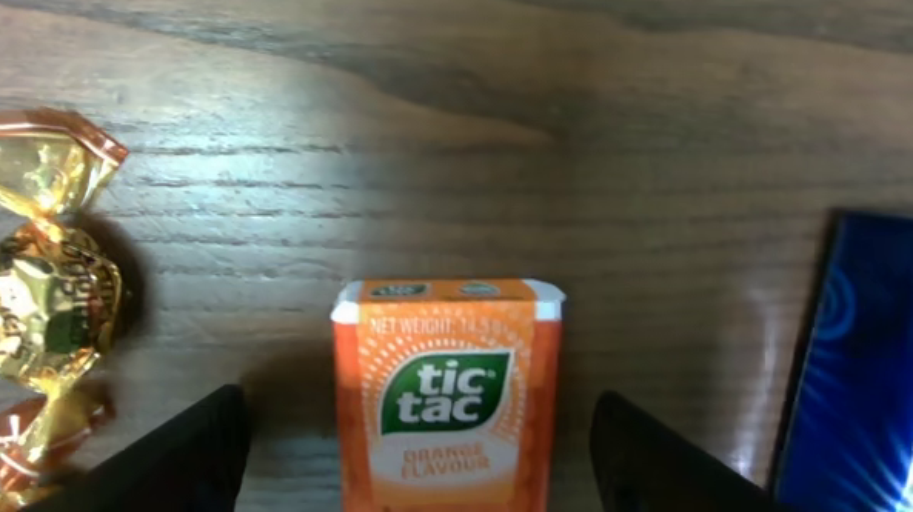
**Suppose the picture is shown in a mirror. Does the flat pack located at (852,374) then appear on the left?
[A] yes
[B] no**
A

**To push the wrapped candy located at (36,305) off the nearer of the photo's left and right edges, which side of it do I poke, right or left?
[A] right
[B] left**
A

**If the gripper swept sideways toward the flat pack located at (852,374), which of its sides, left or right, would the gripper reach first, as seen from the camera?
[A] left
[B] right**
A

